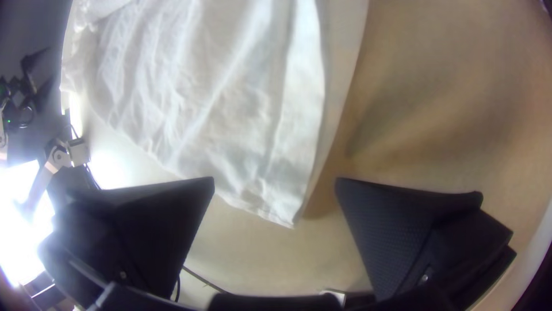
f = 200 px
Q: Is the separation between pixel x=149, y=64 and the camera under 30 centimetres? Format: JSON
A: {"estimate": true}
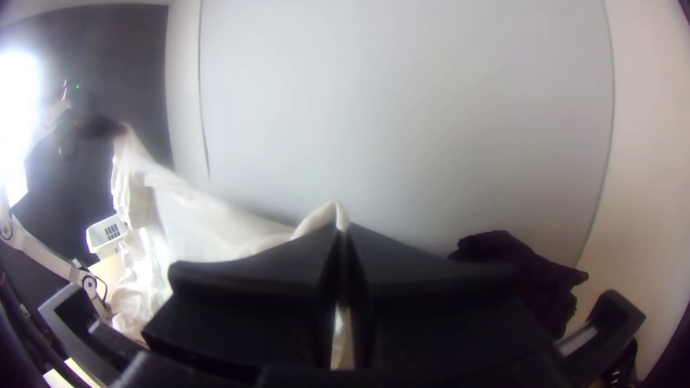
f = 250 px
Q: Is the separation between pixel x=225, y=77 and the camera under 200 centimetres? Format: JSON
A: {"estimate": true}
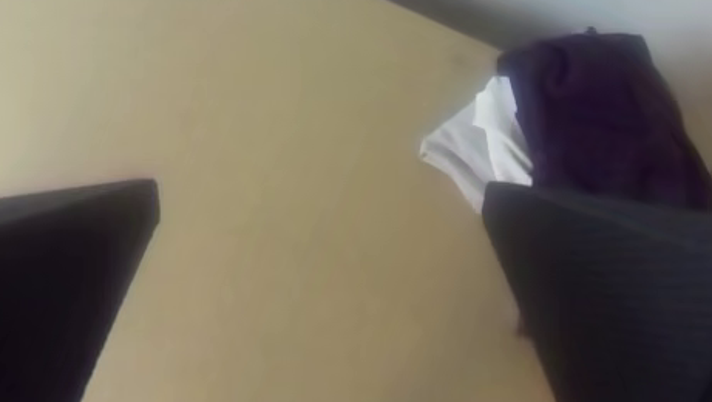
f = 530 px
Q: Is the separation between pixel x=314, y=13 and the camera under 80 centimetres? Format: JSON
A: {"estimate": true}
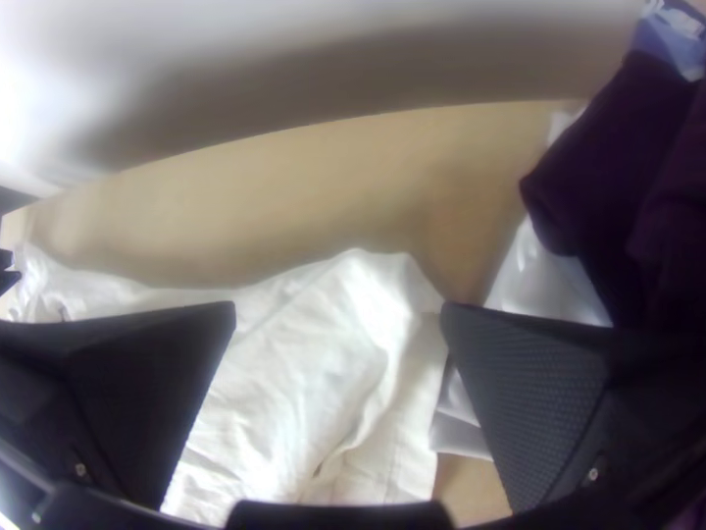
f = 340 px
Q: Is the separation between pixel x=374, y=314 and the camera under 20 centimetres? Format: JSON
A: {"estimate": true}
